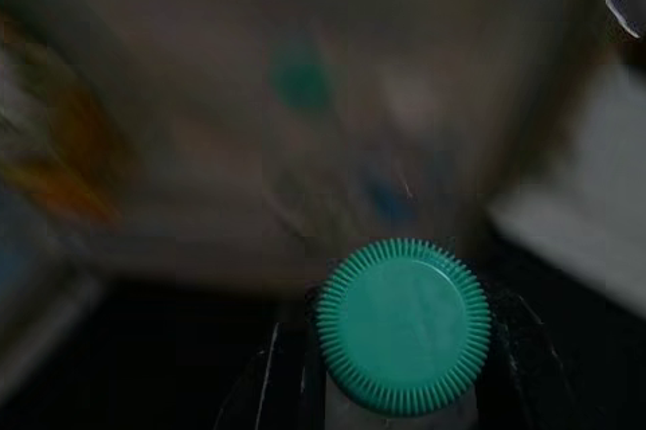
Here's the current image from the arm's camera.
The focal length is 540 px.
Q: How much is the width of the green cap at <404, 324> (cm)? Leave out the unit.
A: 2.8
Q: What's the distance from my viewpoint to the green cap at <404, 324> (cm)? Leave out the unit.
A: 8.6
